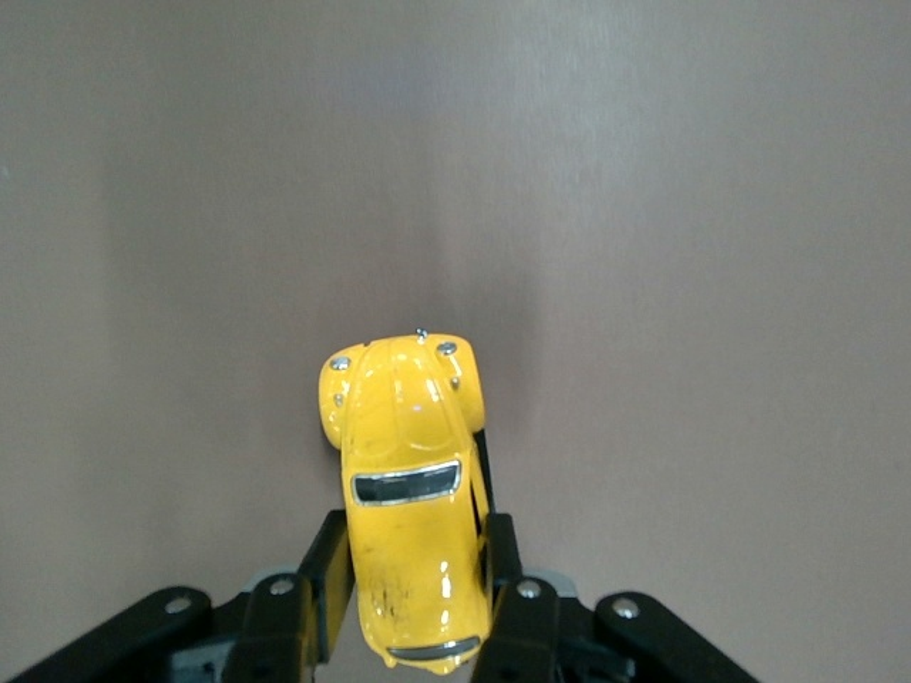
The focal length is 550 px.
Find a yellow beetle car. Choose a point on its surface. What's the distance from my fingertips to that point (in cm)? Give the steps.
Where the fingertips would meet: at (422, 544), depth ≈ 16.4 cm
Yellow beetle car: at (400, 397), depth ≈ 14.5 cm
Ahead = object depth − fingertip depth = 14.5 − 16.4 = -1.9 cm
Right of the fingertips ≈ -0.5 cm
Down from the fingertips ≈ -4.6 cm
Total distance = √(ahead² + right² + down²) = √((-1.9)² + (-0.5)² + (-4.6)²) = 5.0 cm
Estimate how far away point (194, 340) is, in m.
0.179
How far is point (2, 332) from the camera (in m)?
0.179
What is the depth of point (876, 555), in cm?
18.3
